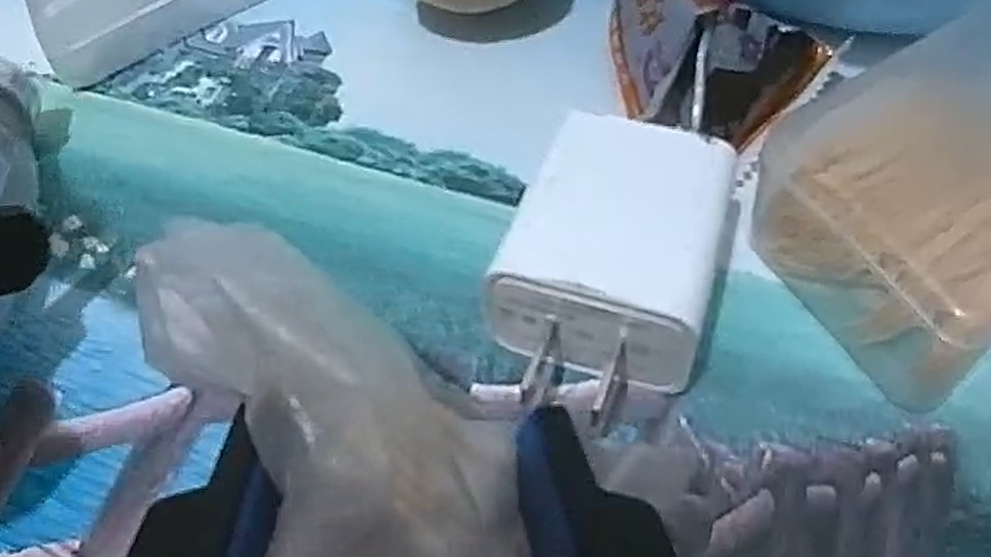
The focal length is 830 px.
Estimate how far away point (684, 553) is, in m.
0.12
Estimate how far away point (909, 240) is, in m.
0.14
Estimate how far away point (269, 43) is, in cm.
23.4
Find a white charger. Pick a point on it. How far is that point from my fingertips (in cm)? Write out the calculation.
Where the fingertips would meet: pixel (410, 437), depth: about 12.9 cm
White charger: pixel (602, 278), depth: about 13.3 cm
Forward = object depth - fingertip depth = 13.3 - 12.9 = 0.4 cm
Right of the fingertips: about 3.2 cm
Down from the fingertips: about -2.5 cm
Total distance = sqrt(forward^2 + right^2 + down^2) = sqrt(0.4^2 + 3.2^2 + (-2.5)^2) = 4.1 cm
